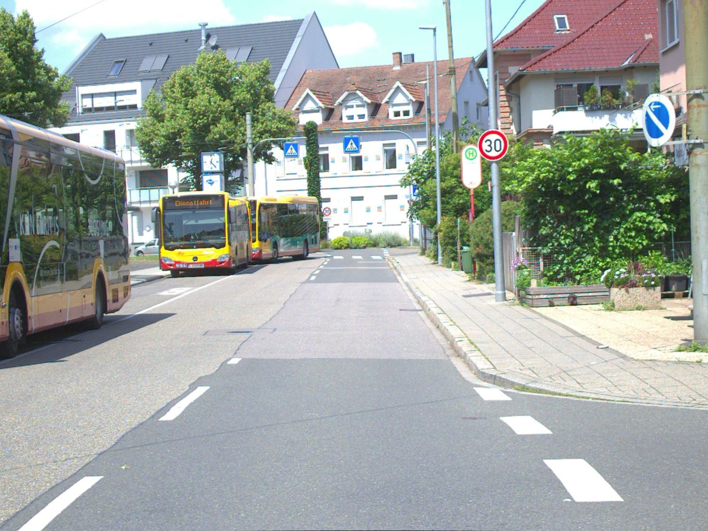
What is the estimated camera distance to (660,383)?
14.7 meters

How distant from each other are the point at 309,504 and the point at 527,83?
57482 millimetres

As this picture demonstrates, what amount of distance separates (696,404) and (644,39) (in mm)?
49418

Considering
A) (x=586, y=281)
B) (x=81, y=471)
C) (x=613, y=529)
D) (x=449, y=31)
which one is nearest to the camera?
(x=613, y=529)

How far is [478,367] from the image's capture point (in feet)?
59.4

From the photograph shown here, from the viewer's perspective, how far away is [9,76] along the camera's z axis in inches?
2639

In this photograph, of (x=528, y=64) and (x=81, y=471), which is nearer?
(x=81, y=471)

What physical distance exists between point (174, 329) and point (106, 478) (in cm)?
1562

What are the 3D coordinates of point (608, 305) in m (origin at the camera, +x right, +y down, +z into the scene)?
(4.46, 0.70, 26.58)

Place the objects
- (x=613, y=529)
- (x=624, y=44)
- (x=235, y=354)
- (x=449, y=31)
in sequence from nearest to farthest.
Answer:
(x=613, y=529)
(x=235, y=354)
(x=449, y=31)
(x=624, y=44)

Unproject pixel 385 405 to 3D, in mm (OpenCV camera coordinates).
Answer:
(279, 1247, 13580)

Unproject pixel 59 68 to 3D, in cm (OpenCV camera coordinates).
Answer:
(-1403, -930, 7213)

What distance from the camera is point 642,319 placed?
22.6 metres

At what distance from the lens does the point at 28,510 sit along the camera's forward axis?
8420mm

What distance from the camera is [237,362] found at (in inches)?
725

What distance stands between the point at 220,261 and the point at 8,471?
44030 millimetres

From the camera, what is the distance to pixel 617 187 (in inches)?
1103

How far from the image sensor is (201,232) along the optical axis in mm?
56578

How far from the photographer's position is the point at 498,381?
53.2 ft

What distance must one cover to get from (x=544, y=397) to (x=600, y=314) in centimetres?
994

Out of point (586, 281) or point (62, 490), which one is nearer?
point (62, 490)

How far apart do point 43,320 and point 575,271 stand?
11119 millimetres
